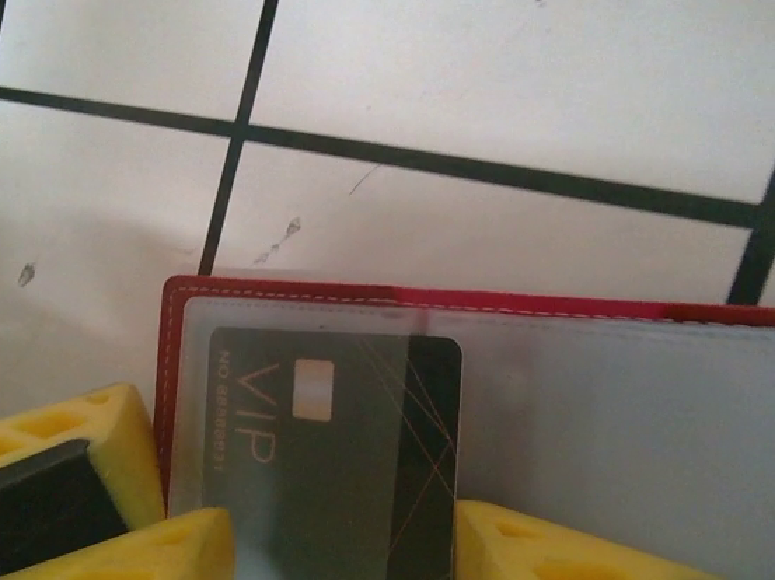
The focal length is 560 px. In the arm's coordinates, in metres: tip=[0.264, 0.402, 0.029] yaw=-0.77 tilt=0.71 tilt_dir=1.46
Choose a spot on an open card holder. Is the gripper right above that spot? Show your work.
Open card holder: pixel (174, 381)
Where the gripper would land: (356, 524)
Offset right in the image ~ -0.044 m
Offset up in the image ~ 0.025 m
Image right, in the arm's axes = (cos(yaw), sin(yaw)) = (cos(-0.77), sin(-0.77)) = (0.718, -0.696)
Image up, in the arm's axes = (-sin(yaw), cos(yaw)) = (0.696, 0.718)
Move = offset right * image right + offset up * image up = -0.044 * (0.718, -0.696) + 0.025 * (0.696, 0.718) = (-0.014, 0.049) m
New position = tip + move = (0.264, 0.402) + (-0.014, 0.049) = (0.250, 0.451) m
Length of the move = sqrt((-0.014)**2 + 0.049**2) = 0.051 m
Lined up (within 0.02 m)? 0.051 >= 0.02, so no
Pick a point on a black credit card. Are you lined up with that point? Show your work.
Black credit card: pixel (330, 423)
Where the gripper would land: (356, 524)
Offset right in the image ~ -0.005 m
Offset up in the image ~ 0.018 m
Image right, in the arm's axes = (cos(yaw), sin(yaw)) = (cos(-0.77), sin(-0.77)) = (0.718, -0.696)
Image up, in the arm's axes = (-sin(yaw), cos(yaw)) = (0.696, 0.718)
Move = offset right * image right + offset up * image up = -0.005 * (0.718, -0.696) + 0.018 * (0.696, 0.718) = (0.009, 0.016) m
New position = tip + move = (0.264, 0.402) + (0.009, 0.016) = (0.273, 0.418) m
Length of the move = sqrt(0.009**2 + 0.016**2) = 0.018 m
Lined up (within 0.02 m)? 0.018 < 0.02, so yes
